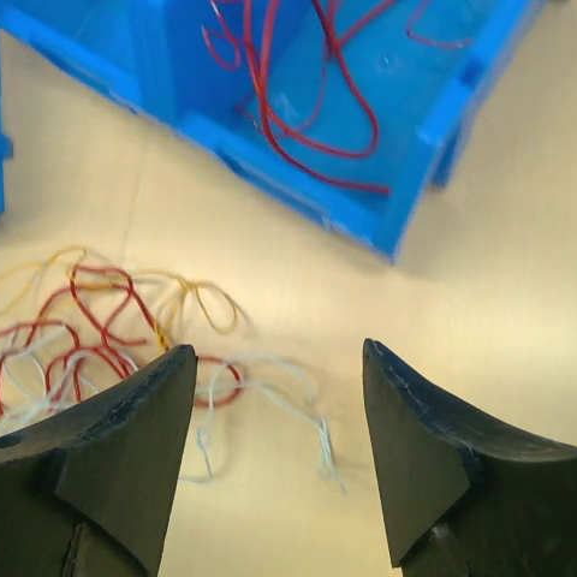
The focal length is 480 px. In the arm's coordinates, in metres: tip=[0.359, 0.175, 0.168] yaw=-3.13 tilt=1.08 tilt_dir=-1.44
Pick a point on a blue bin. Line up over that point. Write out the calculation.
Blue bin: pixel (138, 51)
Spot straight below the gripper: (337, 367)
Gap right in the picture ≈ -0.083 m
Gap up in the picture ≈ 0.155 m
Picture right, in the arm's axes = (cos(yaw), sin(yaw)) = (cos(-3.13), sin(-3.13)) = (-1.000, -0.012)
Picture up, in the arm's axes = (-sin(yaw), cos(yaw)) = (0.012, -1.000)
Move = gap right × picture right + gap up × picture up = -0.083 × (-1.000, -0.012) + 0.155 × (0.012, -1.000) = (0.085, -0.154) m
New position = tip + move = (0.359, 0.175) + (0.085, -0.154) = (0.444, 0.021) m
Distance to move = √(0.085² + (-0.154)²) = 0.176 m
Lined up already (within 0.02 m)? 0.176 ≥ 0.02, so no
